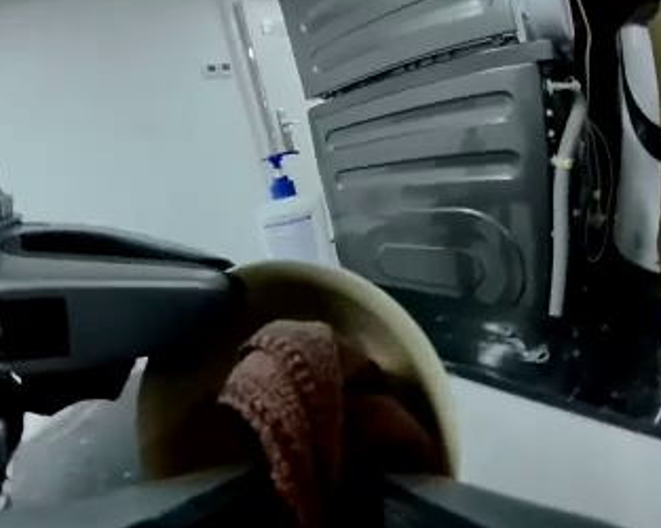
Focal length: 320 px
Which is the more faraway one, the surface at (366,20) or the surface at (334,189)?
The surface at (334,189).
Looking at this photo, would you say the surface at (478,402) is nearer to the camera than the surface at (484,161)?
Yes.
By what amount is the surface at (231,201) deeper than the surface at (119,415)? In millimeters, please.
1893 millimetres.
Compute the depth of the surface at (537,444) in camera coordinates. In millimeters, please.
177 millimetres.
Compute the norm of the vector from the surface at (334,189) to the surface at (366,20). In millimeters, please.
377 millimetres.
